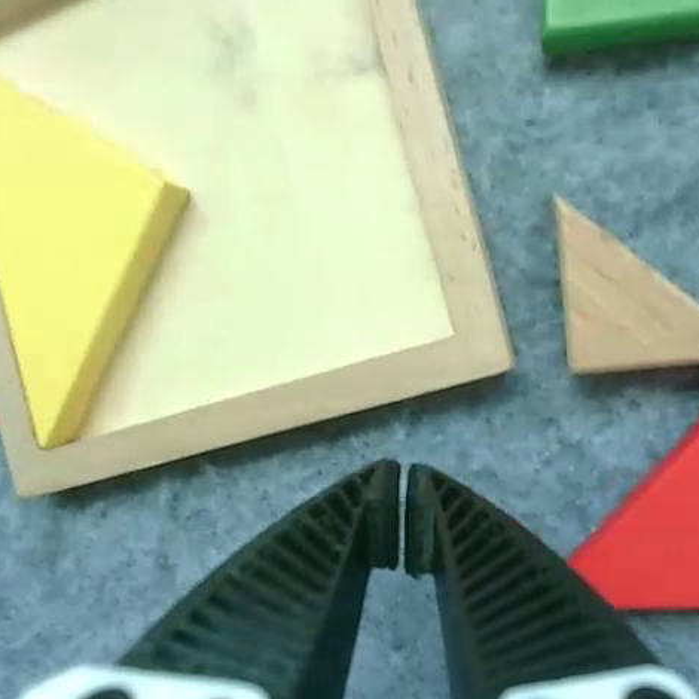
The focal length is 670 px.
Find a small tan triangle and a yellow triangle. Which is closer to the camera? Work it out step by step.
Small tan triangle: pixel (629, 320), depth ≈ 12.3 cm
Yellow triangle: pixel (78, 219), depth ≈ 14.9 cm
Comparison: 12.3 < 14.9
Answer: small tan triangle
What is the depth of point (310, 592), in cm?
9.0
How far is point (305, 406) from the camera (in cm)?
14.0
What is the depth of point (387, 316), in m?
0.141
